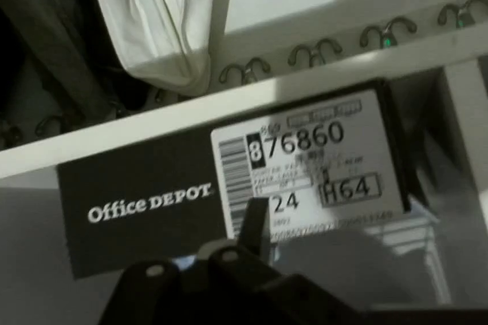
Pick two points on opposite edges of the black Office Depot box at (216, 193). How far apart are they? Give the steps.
Physical size ≈ 21.9 cm
Edges: (66, 233), (403, 144)
Size in pixels = sqrt((403 - 66)^2 + (233 - 144)^2) = 349 px
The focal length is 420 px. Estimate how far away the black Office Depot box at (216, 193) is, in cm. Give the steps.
Distance = focal length * physical size / size in pixels = 420 * 21.9 / 349 = 26.4 cm
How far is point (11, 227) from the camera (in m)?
0.316
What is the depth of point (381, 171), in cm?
22.7
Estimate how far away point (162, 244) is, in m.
0.254
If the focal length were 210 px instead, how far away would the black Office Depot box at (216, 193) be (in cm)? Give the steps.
Distance = focal length * physical size / size in pixels = 210 * 21.9 / 349 = 13.2 cm
